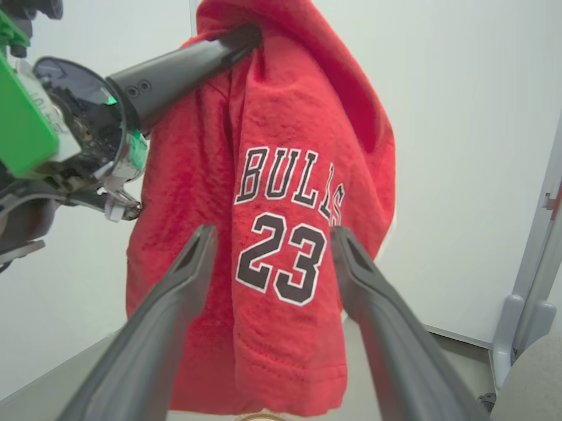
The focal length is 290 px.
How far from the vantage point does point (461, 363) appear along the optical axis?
2.644 feet

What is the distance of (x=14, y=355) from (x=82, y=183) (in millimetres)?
706

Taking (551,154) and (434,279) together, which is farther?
(434,279)

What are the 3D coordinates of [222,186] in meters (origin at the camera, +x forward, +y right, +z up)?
(0.144, -0.030, 0.012)

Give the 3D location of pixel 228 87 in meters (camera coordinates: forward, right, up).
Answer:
(0.147, -0.028, 0.064)

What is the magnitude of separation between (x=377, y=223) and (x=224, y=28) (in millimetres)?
131

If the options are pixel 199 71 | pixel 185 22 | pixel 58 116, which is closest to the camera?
pixel 58 116

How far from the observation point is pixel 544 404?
370 mm

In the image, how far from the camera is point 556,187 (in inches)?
25.55

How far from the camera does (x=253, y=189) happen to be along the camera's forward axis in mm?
127

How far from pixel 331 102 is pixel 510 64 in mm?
735

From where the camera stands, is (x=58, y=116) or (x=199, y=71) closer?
(x=58, y=116)

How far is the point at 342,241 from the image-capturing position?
0.100 meters

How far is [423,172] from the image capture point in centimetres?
76.2

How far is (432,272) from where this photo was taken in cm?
81.0

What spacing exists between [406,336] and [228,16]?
0.531 feet

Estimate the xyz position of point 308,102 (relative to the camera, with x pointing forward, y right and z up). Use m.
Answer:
(0.131, 0.012, 0.049)

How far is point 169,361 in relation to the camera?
0.218 feet

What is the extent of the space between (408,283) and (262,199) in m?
0.843

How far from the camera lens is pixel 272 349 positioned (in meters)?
0.109

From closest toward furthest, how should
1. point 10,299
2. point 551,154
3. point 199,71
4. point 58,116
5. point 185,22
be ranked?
point 58,116 → point 199,71 → point 10,299 → point 551,154 → point 185,22

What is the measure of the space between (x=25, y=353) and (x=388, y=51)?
1.092m

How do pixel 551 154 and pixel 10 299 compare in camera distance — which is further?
pixel 551 154
